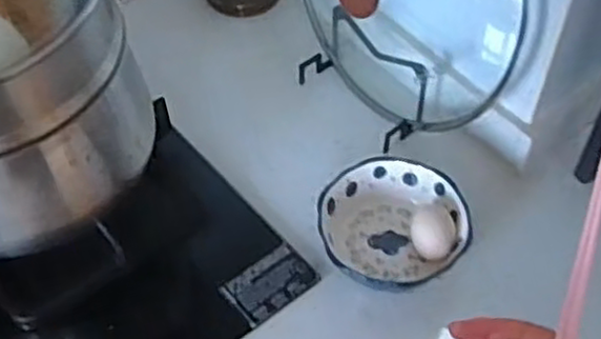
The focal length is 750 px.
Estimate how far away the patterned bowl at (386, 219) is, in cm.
75.8
